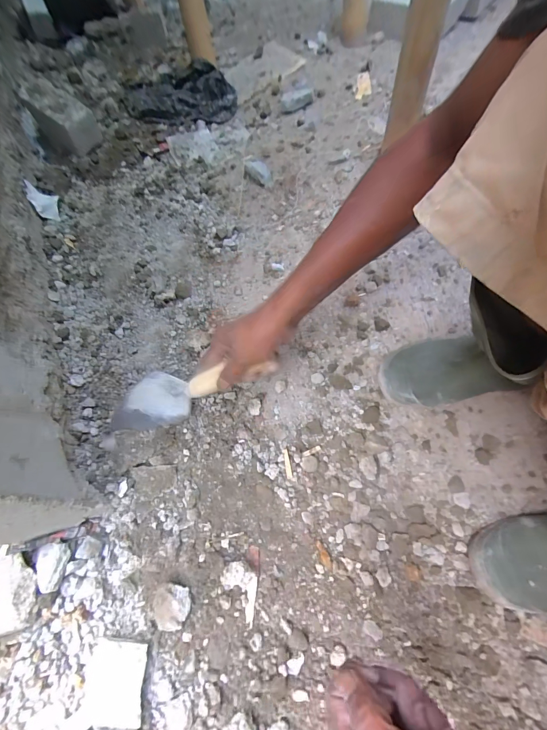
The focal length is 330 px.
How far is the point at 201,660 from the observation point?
39.9 centimetres

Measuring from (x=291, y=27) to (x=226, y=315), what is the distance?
35.73 inches

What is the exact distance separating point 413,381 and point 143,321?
0.459 m

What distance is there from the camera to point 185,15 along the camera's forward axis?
3.117 feet

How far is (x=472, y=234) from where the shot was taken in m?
0.186

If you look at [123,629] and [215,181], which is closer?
[123,629]

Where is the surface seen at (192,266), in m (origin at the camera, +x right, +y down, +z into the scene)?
(-0.153, -0.185, 0.620)

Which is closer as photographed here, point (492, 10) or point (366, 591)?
point (366, 591)

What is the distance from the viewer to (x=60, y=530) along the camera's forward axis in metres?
0.450

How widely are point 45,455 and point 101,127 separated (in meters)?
0.771

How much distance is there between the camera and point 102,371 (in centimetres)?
53.6

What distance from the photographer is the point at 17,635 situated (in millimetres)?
417

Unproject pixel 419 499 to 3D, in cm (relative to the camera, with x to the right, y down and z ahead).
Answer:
(21.2, 19.5, 47.5)

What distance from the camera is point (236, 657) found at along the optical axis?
39.9 centimetres

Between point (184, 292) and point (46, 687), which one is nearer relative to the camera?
point (46, 687)

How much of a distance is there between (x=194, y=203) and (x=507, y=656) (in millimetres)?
863

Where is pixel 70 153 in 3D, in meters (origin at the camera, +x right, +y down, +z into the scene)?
(-0.459, -0.478, 0.744)

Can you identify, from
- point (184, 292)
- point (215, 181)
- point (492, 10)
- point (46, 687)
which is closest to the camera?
point (46, 687)

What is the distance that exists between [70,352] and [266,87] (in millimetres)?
814

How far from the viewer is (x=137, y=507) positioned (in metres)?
0.466

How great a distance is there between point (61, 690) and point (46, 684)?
19 millimetres

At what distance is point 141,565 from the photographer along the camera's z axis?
447mm

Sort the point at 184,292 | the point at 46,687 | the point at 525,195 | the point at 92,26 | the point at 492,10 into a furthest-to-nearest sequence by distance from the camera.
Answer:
the point at 92,26
the point at 492,10
the point at 184,292
the point at 46,687
the point at 525,195
